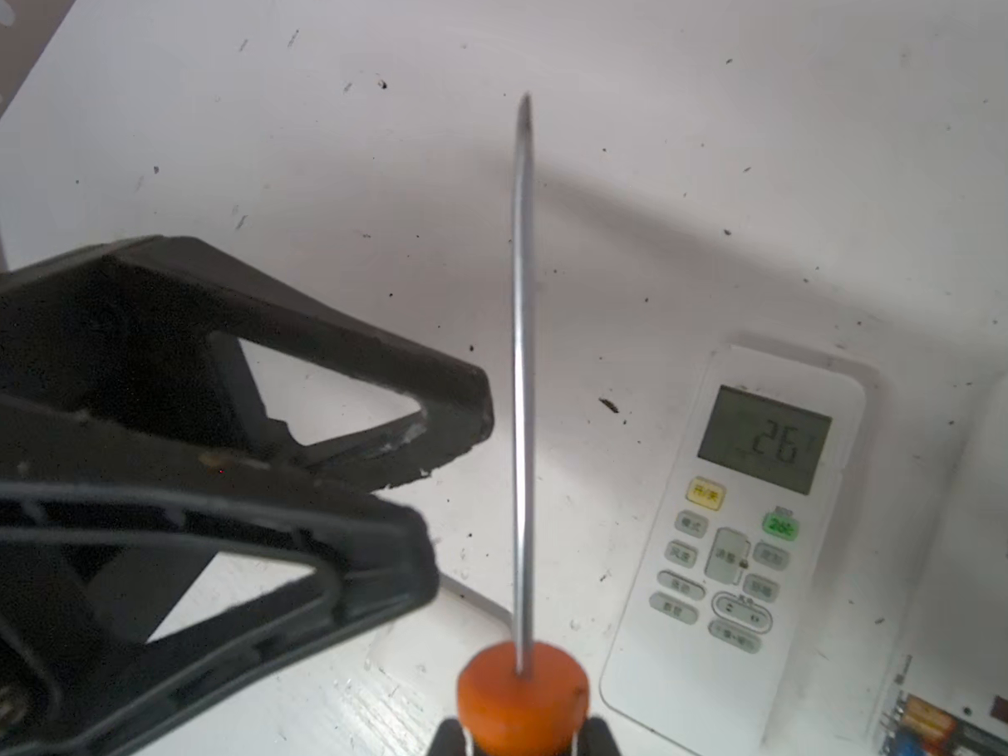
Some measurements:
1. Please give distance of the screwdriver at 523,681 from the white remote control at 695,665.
It's about 128 mm.
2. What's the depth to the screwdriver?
82 mm, roughly.
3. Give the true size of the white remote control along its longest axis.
129 mm end to end.
